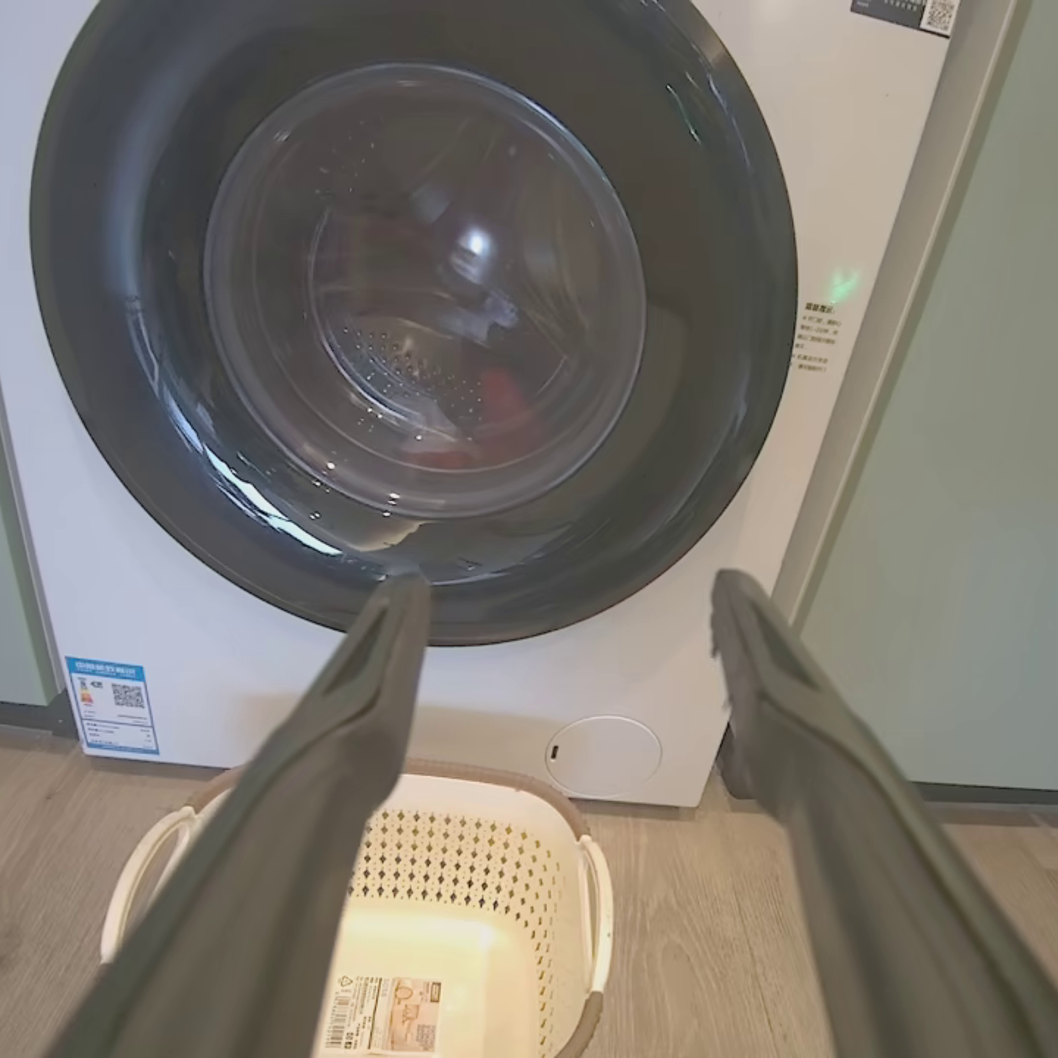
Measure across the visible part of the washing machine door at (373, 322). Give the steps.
Actual size ≈ 48.1 cm
Opposite edges: (46, 322), (792, 322)
Size in the image = 792 − 46 = 746 px
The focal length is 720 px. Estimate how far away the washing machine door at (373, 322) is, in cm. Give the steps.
Depth = focal length × actual size / size in the image = 720 × 48.1 / 746 = 46.4 cm
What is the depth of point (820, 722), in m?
0.076
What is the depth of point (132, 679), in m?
0.632
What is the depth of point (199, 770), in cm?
70.7
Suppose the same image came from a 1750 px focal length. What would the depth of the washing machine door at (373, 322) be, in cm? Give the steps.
Depth = focal length × actual size / size in the image = 1750 × 48.1 / 746 = 112.8 cm
